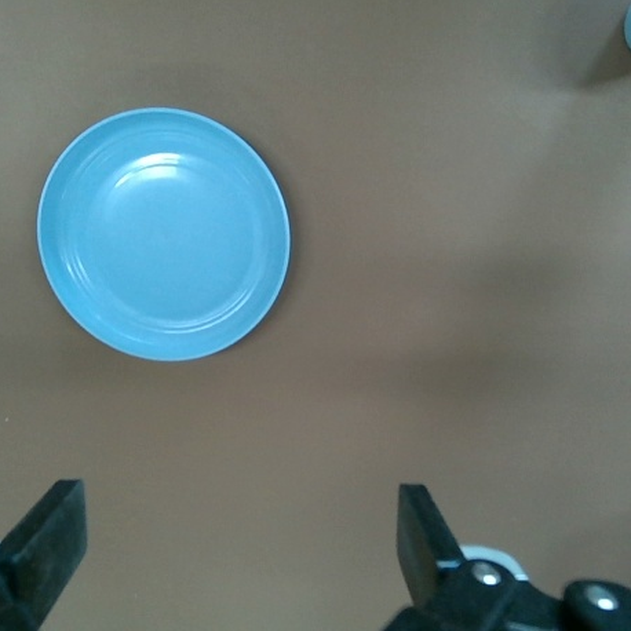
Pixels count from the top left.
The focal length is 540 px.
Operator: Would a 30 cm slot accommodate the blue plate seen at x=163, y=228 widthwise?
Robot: yes
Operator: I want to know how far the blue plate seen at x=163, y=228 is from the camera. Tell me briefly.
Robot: The z-distance from the camera to the blue plate seen at x=163, y=228 is 0.436 m.
